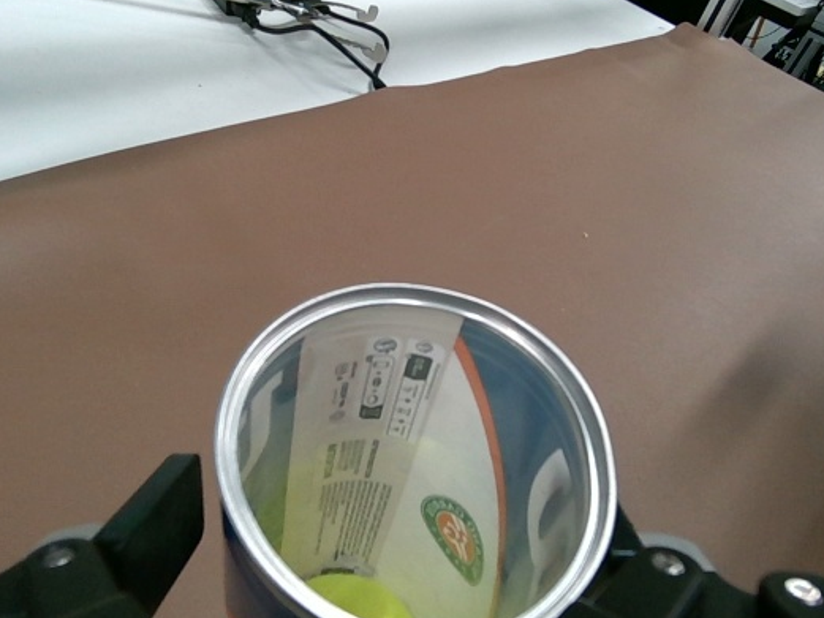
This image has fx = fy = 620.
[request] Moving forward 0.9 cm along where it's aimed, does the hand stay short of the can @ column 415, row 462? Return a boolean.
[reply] true
